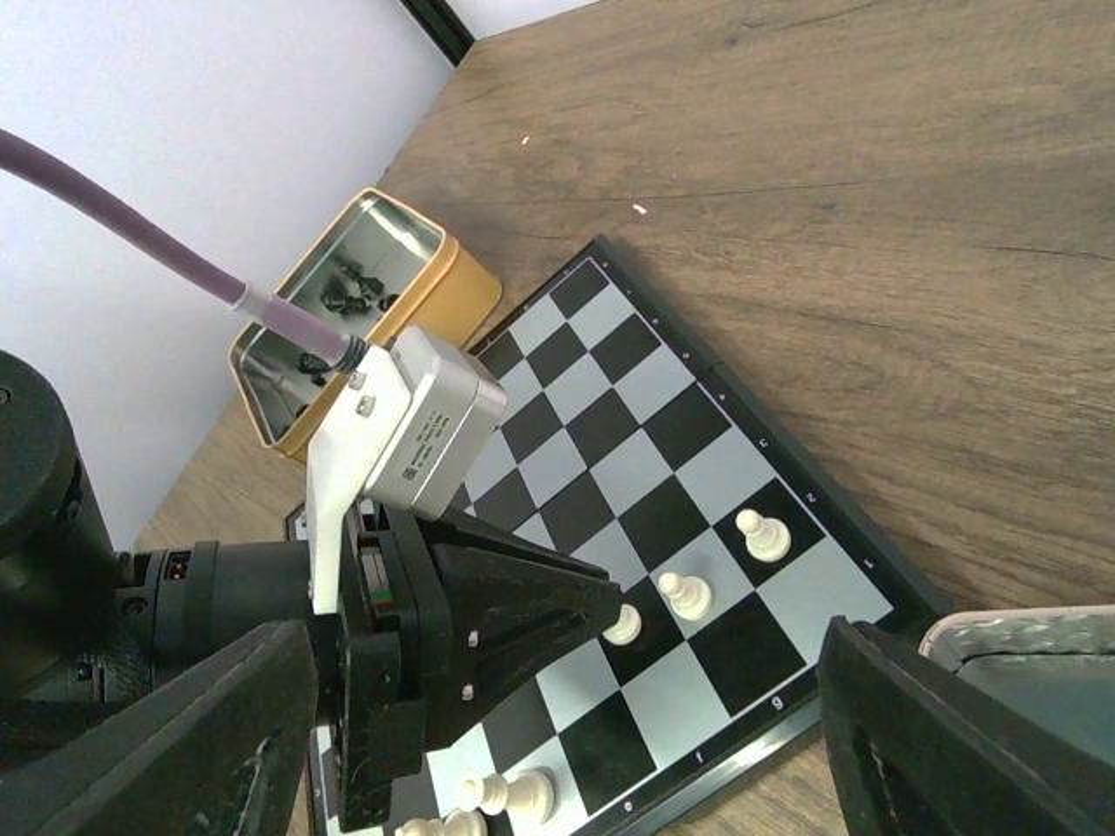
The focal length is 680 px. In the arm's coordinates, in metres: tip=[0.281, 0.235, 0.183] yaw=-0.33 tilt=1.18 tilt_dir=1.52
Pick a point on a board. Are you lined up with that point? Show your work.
Board: pixel (629, 451)
Where the gripper would land if lowered vertically: (874, 814)
Error right in the picture ≈ -0.064 m
Error up in the picture ≈ 0.146 m
Picture right, in the arm's axes = (cos(yaw), sin(yaw)) = (cos(-0.33), sin(-0.33)) = (0.946, -0.324)
Picture up, in the arm's axes = (-sin(yaw), cos(yaw)) = (0.324, 0.946)
Move = error right × picture right + error up × picture up = -0.064 × (0.946, -0.324) + 0.146 × (0.324, 0.946) = (-0.013, 0.159) m
New position = tip + move = (0.281, 0.235) + (-0.013, 0.159) = (0.268, 0.394) m
Length of the move = √((-0.013)² + 0.159²) = 0.160 m
Lined up (within 0.02 m)? 0.160 ≥ 0.02, so no
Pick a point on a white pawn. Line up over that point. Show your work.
White pawn: pixel (687, 593)
Where the gripper would land if lowered vertically: (874, 814)
Error right in the picture ≈ -0.041 m
Error up in the picture ≈ 0.071 m
Picture right, in the arm's axes = (cos(yaw), sin(yaw)) = (cos(-0.33), sin(-0.33)) = (0.946, -0.324)
Picture up, in the arm's axes = (-sin(yaw), cos(yaw)) = (0.324, 0.946)
Move = error right × picture right + error up × picture up = -0.041 × (0.946, -0.324) + 0.071 × (0.324, 0.946) = (-0.016, 0.080) m
New position = tip + move = (0.281, 0.235) + (-0.016, 0.080) = (0.265, 0.315) m
Length of the move = √((-0.016)² + 0.080²) = 0.082 m
Lined up already (within 0.02 m)? 0.082 ≥ 0.02, so no
